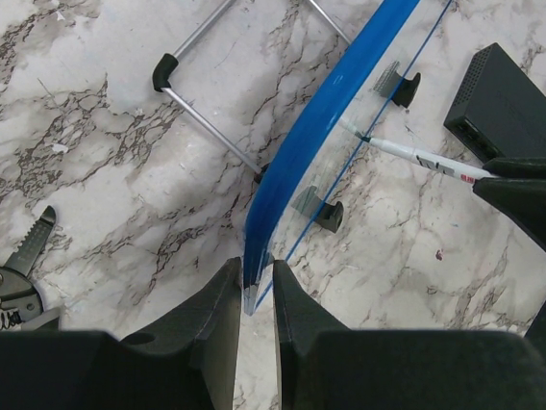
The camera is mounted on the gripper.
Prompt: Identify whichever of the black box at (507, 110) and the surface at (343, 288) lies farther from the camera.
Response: the black box at (507, 110)

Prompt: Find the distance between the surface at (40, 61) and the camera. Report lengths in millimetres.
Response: 235 millimetres

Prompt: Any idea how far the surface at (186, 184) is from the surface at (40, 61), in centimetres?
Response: 12 centimetres

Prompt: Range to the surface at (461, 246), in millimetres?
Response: 360 millimetres

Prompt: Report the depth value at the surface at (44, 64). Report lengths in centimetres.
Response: 24 centimetres

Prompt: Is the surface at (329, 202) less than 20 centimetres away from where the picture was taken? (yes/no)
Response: no

